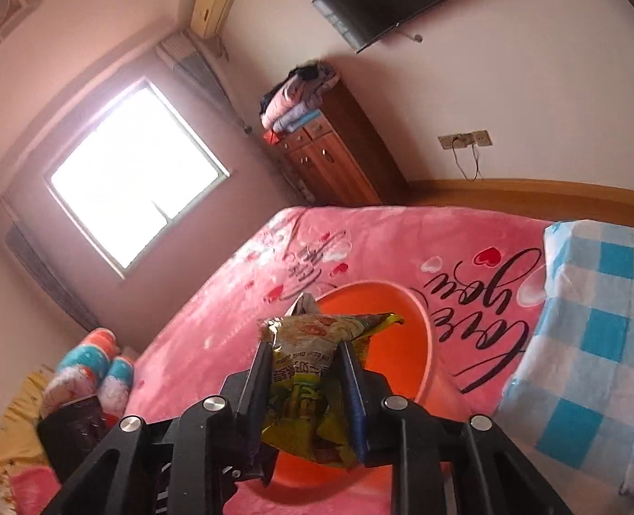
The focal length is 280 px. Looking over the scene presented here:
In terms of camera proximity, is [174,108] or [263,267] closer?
[263,267]

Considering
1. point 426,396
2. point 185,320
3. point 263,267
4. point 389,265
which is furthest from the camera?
point 185,320

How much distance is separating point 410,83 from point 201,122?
6.218ft

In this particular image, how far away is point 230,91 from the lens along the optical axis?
7.444 ft

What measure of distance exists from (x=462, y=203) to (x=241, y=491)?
1.726 meters

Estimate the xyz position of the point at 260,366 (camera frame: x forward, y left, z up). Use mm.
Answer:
(95, 20, -39)

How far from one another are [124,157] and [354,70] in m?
2.135

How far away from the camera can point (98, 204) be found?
2.035m

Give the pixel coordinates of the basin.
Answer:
[404,329]

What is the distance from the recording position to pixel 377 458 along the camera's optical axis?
2.41 inches

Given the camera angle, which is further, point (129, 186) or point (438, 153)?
point (129, 186)

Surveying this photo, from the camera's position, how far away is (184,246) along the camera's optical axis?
2404 mm

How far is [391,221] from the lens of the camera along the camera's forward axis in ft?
2.680

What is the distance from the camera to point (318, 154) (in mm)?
2068

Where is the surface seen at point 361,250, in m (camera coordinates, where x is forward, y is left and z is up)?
(0.801, -0.125, 0.021)

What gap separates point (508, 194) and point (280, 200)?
6.717ft

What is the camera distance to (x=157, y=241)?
89.67 inches

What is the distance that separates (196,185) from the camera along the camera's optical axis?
8.111ft

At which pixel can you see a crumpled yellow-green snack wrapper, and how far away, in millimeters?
[306, 389], 98 millimeters
